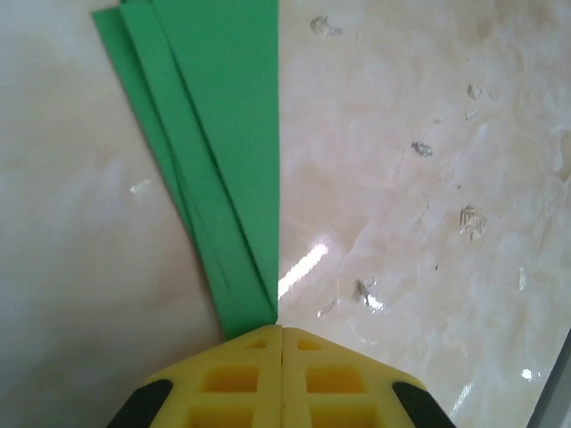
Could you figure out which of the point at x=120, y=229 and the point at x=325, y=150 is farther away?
the point at x=325, y=150
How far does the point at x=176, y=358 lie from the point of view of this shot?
8.3 cm
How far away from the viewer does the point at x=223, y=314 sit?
8.8 cm
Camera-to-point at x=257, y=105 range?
9.3 cm
